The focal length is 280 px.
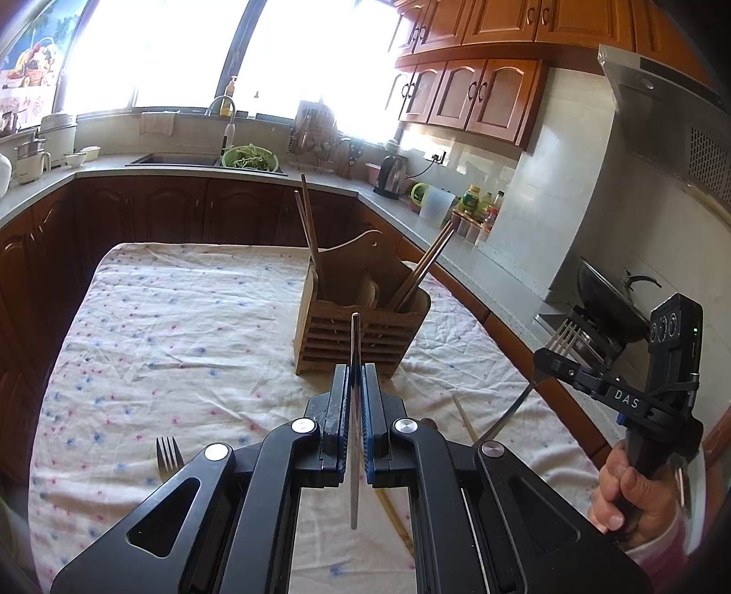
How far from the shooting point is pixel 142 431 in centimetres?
20.7

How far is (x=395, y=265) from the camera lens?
0.366 metres

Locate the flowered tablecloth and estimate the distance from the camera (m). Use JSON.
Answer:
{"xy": [182, 329], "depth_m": 0.347}

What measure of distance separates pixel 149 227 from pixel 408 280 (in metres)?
1.230

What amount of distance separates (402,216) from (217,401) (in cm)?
100.6

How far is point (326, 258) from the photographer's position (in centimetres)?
34.0

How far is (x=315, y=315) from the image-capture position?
307 mm

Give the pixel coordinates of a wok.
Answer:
(607,297)

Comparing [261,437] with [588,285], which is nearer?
[261,437]

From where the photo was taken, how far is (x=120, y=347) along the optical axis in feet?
0.902

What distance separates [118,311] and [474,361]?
614mm

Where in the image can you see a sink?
(178, 160)

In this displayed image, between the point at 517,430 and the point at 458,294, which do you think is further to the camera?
the point at 458,294

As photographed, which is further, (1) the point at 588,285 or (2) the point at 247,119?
(2) the point at 247,119

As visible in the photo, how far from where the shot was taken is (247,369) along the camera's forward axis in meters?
0.332

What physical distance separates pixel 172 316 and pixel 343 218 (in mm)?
1119

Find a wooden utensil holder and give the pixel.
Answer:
(365, 312)

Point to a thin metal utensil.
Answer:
[354,347]

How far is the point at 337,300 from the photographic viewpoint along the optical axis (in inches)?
14.49

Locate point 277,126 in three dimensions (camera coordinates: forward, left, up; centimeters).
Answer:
(143.2, 45.0, 104.9)

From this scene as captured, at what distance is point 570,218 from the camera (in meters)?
0.679

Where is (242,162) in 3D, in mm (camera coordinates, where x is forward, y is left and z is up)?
(1239, 556, 700)
